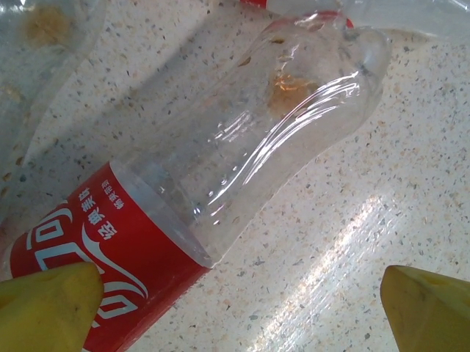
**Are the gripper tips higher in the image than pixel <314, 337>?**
Yep

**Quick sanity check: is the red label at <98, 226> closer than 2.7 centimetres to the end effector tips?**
Nope

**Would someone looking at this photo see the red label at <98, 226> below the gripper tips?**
Nope

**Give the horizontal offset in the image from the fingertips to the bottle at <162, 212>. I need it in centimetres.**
Left: 2.6 centimetres

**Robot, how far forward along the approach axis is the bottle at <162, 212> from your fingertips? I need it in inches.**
0.5 inches

